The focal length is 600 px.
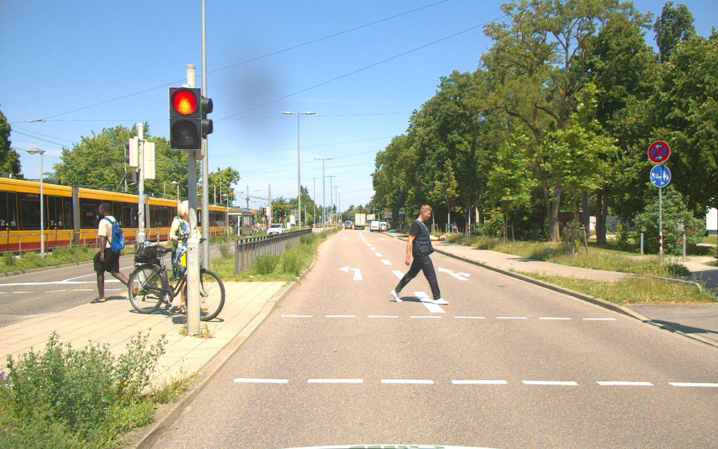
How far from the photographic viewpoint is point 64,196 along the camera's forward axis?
3032 cm

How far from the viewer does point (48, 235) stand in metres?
28.6

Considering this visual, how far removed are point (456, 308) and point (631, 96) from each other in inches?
1214

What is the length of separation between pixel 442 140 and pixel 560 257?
39.5 m

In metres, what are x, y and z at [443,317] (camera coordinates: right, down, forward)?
(1.27, 1.48, 9.73)

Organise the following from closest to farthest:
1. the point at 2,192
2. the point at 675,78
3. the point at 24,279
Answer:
the point at 24,279
the point at 2,192
the point at 675,78

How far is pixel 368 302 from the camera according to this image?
37.7 ft

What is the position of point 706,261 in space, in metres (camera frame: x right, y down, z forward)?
(11.41, 1.29, 20.15)

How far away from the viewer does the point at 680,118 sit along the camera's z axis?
1189 inches

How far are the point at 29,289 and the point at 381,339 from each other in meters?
11.2

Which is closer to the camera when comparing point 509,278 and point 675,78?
point 509,278

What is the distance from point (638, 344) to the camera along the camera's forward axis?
7737 millimetres

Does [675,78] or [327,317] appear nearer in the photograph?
[327,317]

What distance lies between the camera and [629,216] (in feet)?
104

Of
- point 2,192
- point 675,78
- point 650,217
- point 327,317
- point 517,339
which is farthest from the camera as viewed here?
point 675,78

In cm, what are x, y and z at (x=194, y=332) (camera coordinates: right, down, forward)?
(-219, 137, 774)

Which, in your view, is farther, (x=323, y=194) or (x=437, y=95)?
(x=323, y=194)

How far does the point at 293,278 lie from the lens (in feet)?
48.1

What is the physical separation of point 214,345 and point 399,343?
89.3 inches

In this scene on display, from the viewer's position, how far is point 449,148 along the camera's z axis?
59626 mm

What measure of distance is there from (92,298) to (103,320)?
4571mm

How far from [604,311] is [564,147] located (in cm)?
1143

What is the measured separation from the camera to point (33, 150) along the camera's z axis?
23.0 meters
